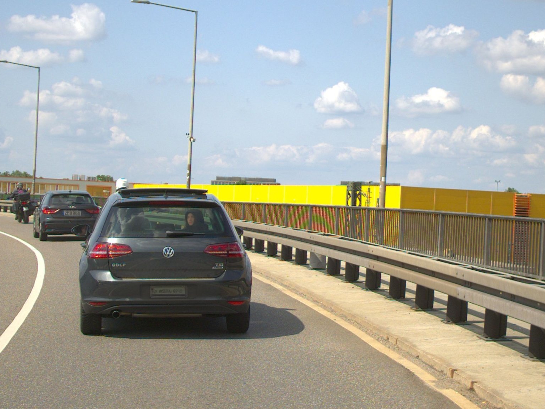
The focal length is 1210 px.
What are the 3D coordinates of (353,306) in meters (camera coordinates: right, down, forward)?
(0.97, 1.22, 14.62)

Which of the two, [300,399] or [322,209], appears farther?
[322,209]

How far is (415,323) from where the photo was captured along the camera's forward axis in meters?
12.7

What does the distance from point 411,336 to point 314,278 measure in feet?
22.1

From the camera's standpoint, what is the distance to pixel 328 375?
9.88 meters

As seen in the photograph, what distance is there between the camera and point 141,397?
8625mm

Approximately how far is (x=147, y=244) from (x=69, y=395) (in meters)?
2.73

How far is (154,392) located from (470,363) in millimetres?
2746

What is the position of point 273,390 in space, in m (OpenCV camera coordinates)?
(0.01, 1.38, 9.08)

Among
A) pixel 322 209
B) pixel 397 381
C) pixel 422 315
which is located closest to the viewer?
pixel 397 381

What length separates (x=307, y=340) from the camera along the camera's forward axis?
1201cm

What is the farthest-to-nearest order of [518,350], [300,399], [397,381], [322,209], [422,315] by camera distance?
[322,209] → [422,315] → [518,350] → [397,381] → [300,399]

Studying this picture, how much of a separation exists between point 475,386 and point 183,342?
3406 millimetres

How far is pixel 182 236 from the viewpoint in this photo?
11282mm

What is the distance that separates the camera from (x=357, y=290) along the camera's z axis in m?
16.5

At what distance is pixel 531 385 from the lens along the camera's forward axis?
28.9 feet

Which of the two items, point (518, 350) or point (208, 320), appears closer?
point (518, 350)

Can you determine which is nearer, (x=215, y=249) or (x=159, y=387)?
(x=159, y=387)

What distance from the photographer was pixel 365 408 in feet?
27.4

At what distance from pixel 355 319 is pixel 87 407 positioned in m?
5.80

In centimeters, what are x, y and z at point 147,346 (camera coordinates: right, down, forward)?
(-117, 132, 1133)

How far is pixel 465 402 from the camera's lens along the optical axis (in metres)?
8.63

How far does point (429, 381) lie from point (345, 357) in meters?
1.43
